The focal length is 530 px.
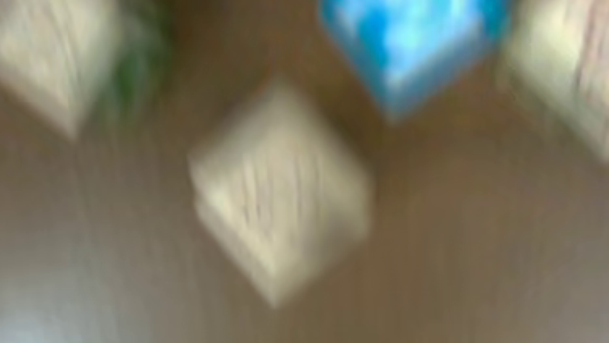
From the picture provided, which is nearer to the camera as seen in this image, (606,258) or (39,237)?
(606,258)

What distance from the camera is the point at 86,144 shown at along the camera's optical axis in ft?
0.512

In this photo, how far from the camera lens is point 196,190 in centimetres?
15.2

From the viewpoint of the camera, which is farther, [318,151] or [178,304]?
[178,304]

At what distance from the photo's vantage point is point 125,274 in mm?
159

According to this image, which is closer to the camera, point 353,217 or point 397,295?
point 353,217

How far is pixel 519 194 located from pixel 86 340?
137 mm

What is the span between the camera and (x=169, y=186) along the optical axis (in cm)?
15.3

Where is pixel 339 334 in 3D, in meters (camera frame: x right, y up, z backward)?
(0.010, -0.047, -0.150)

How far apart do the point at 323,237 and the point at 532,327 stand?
0.066m

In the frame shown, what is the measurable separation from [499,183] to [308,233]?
5.5 cm

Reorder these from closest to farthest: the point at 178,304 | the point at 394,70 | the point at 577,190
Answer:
the point at 394,70 < the point at 577,190 < the point at 178,304

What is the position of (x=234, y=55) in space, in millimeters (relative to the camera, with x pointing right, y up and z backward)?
(-20, 32, -146)

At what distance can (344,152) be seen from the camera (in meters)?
0.144

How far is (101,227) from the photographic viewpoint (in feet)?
0.520

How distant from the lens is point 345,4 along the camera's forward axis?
0.110 metres

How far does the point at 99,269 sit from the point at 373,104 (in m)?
0.097

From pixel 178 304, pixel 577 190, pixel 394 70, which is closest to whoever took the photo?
pixel 394 70

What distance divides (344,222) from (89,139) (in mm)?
85

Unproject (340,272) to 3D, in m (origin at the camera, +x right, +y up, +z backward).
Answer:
(0.010, -0.029, -0.148)

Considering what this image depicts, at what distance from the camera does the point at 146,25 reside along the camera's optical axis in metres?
0.139

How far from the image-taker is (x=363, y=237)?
146mm

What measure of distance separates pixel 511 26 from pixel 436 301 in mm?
73
